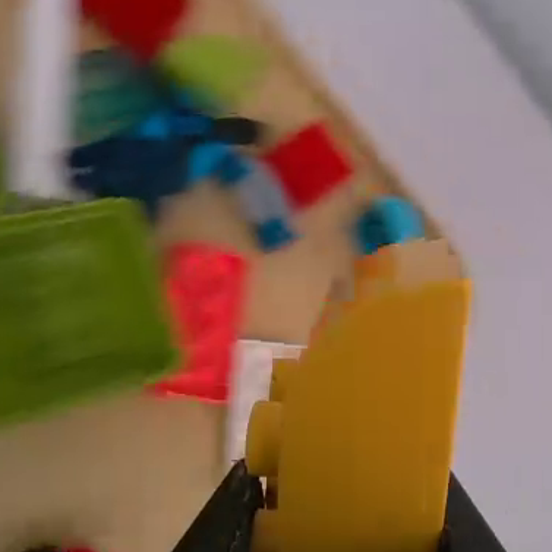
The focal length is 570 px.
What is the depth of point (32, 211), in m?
0.183
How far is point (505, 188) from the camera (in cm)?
35.5
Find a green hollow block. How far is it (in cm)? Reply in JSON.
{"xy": [54, 318], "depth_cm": 19.4}
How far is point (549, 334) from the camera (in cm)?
34.1
